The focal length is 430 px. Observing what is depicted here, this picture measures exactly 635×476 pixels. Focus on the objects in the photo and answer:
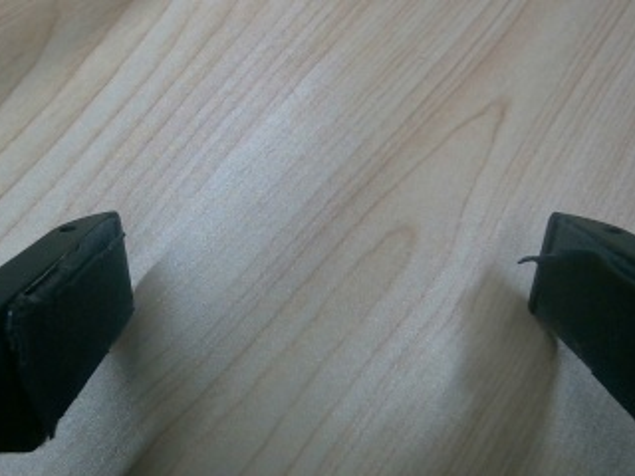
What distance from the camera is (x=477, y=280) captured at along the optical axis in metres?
0.101

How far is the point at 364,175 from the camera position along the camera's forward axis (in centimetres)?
11.1

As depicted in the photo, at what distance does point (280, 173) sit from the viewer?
11.0 cm

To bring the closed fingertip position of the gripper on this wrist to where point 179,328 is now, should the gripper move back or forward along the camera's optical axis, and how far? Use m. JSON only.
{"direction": "back", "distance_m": 0.018}

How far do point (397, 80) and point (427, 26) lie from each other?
0.079 feet

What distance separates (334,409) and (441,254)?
43mm

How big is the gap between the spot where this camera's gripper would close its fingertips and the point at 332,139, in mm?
28

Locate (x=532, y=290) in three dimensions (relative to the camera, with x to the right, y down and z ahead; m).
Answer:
(0.048, 0.012, 0.098)

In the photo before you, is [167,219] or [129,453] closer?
[129,453]

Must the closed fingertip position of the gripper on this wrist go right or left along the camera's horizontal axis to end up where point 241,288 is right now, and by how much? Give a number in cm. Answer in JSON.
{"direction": "left", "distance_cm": 2.2}

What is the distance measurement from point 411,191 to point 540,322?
0.042 meters

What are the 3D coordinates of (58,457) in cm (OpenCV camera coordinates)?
(-5.1, 4.4, 8.2)

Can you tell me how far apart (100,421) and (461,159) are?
104 millimetres

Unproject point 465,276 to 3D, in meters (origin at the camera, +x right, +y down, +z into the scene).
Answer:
(0.034, 0.009, 0.101)

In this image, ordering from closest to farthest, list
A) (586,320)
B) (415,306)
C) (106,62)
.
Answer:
(586,320) → (415,306) → (106,62)

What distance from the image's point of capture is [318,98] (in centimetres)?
12.0

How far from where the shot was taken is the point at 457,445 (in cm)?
8.7

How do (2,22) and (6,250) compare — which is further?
(2,22)

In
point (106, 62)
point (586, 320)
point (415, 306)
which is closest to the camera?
point (586, 320)

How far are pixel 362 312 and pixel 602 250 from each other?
0.152 ft

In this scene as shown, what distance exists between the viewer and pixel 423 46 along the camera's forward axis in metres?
0.129

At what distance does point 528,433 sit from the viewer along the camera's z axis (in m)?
0.089

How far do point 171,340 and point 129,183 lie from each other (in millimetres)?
42

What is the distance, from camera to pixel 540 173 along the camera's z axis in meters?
0.113

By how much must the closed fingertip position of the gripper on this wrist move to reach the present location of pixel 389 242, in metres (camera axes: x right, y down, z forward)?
(0.012, -0.001, -0.008)

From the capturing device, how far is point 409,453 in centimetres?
8.6

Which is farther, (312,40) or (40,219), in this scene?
(312,40)
